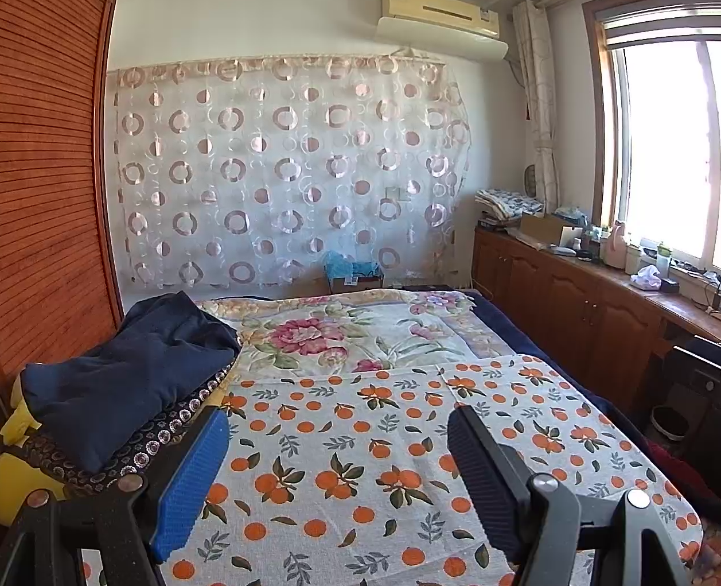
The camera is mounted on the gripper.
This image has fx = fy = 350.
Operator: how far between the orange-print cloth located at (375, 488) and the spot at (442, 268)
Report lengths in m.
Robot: 2.09 meters.
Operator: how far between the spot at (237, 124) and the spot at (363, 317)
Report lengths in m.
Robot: 1.34 meters.
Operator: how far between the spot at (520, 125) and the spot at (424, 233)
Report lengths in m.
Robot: 1.11 meters.
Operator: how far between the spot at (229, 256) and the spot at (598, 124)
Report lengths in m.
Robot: 2.34 meters.
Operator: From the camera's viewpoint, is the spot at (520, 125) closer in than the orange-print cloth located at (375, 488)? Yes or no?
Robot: No.
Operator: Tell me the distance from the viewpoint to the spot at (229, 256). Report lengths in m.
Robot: 2.01 meters.
